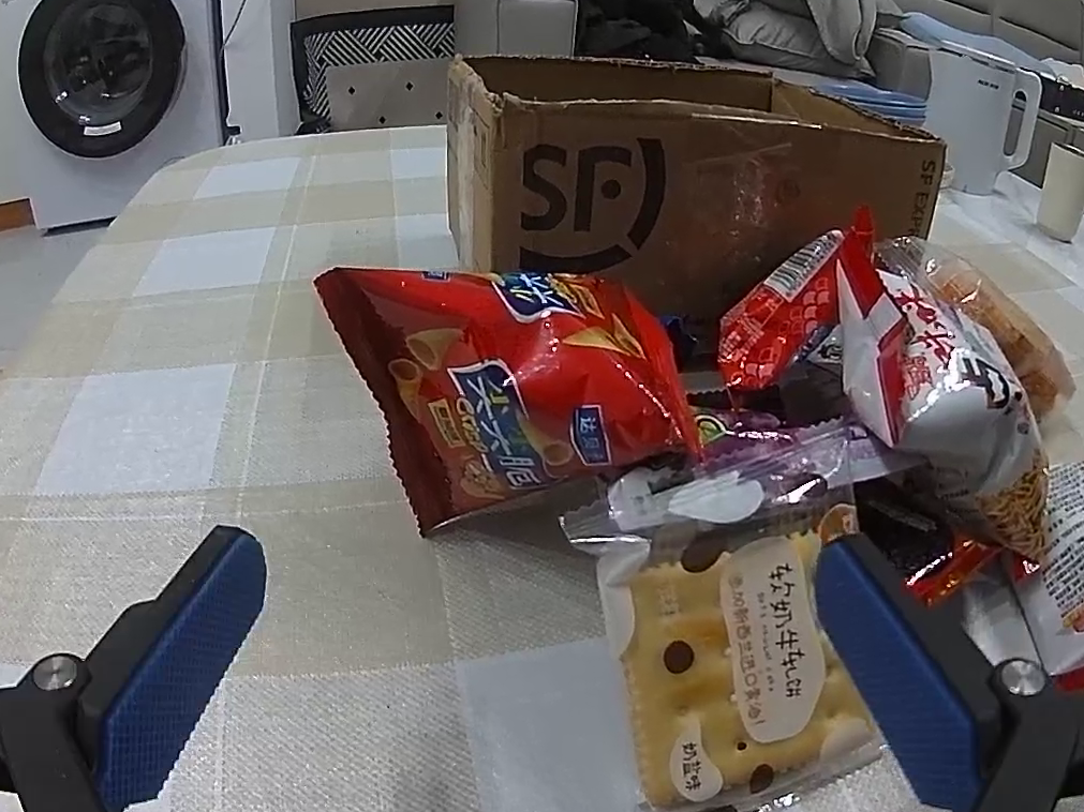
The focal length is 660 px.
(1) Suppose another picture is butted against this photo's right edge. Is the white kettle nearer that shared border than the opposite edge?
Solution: yes
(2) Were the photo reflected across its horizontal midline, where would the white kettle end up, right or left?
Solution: right
